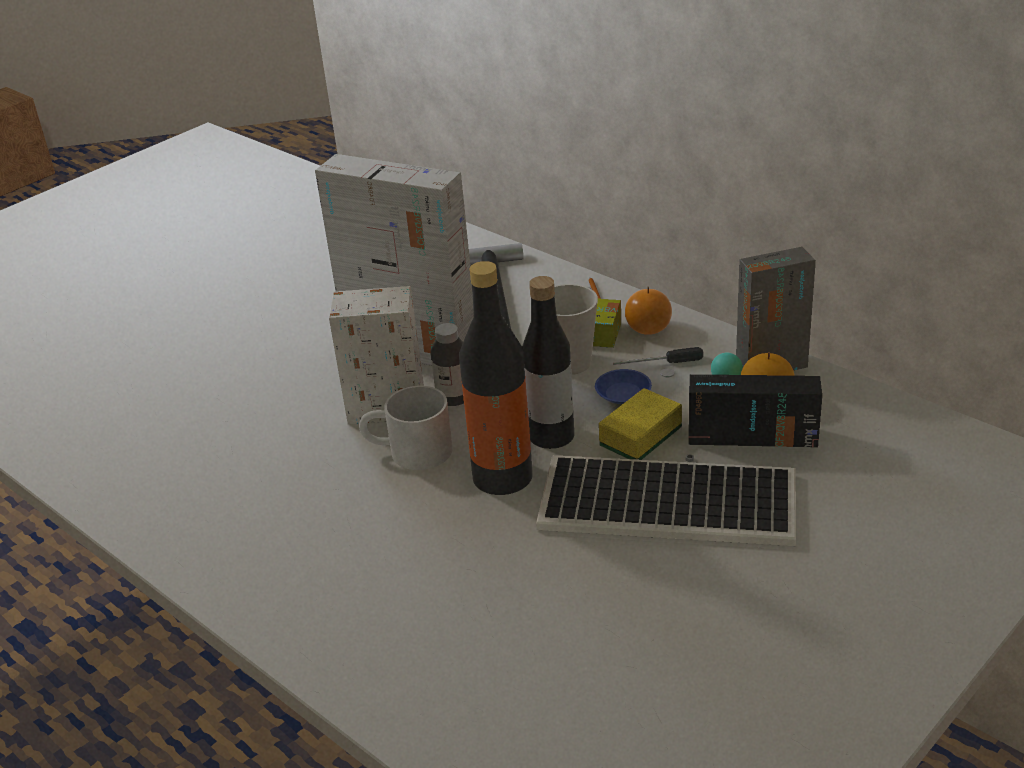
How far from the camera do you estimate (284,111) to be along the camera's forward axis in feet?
16.02

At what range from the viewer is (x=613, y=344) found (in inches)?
72.58

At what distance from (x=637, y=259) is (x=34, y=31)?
3.09 m

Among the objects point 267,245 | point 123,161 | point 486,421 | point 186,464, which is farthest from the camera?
point 123,161

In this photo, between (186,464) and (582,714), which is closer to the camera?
(582,714)

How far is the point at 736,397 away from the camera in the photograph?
5.254 ft

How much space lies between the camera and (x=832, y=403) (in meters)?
1.70

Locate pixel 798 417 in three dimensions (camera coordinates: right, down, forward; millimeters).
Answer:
(356, 42, 1607)

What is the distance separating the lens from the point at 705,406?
161.5 cm

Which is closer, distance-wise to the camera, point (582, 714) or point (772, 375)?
point (582, 714)

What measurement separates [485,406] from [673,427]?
0.28 meters

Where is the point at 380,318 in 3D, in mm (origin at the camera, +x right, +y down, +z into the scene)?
(-167, -83, 1645)

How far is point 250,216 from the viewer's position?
2264 millimetres

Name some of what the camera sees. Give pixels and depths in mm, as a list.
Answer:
- box [776, 306]: 1702 mm

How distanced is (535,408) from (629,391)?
0.17 meters

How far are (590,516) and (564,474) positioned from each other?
0.281ft

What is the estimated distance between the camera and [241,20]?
4.67 metres

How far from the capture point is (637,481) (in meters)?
1.57
